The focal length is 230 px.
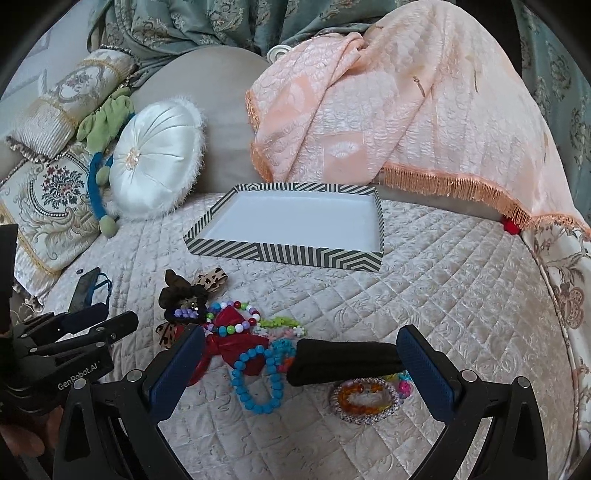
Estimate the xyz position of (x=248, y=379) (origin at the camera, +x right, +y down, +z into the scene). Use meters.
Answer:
(-0.050, 0.121, 0.210)

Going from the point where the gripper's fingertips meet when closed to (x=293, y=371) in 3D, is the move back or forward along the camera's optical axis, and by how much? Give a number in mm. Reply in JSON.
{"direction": "forward", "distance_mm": 55}

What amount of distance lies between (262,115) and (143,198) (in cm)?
37.7

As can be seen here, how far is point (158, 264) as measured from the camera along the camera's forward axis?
379 millimetres

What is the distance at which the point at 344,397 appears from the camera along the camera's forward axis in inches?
7.15

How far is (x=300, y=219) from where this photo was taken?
43.4 centimetres

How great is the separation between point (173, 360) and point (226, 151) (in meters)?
0.626

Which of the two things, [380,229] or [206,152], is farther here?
[206,152]

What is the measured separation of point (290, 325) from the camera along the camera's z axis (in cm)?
25.5

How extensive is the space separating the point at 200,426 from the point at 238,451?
47 millimetres

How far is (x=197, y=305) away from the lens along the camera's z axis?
0.252m

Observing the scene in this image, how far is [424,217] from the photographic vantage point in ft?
1.368

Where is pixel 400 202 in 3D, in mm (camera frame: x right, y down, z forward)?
(234, -136, 470)

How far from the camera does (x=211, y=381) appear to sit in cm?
20.8

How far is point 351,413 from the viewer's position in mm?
165

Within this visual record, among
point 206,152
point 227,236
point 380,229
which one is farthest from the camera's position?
point 206,152

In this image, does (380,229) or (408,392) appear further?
(380,229)

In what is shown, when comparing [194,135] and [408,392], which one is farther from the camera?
[194,135]

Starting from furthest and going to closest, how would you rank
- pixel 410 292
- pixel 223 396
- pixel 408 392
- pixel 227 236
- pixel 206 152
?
pixel 206 152, pixel 227 236, pixel 410 292, pixel 223 396, pixel 408 392

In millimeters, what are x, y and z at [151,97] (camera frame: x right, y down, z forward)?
(-523, -592, 530)

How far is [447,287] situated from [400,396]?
0.601ft

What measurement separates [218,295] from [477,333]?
0.353 m

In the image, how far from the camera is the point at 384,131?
0.379m

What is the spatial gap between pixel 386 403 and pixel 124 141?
2.804 ft

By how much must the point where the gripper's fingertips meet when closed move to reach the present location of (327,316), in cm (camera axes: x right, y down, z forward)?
(3.4, 2.9, 13.8)

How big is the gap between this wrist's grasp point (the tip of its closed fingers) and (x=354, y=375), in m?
0.090

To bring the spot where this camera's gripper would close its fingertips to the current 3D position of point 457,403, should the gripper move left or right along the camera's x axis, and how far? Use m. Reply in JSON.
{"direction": "right", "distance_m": 0.053}
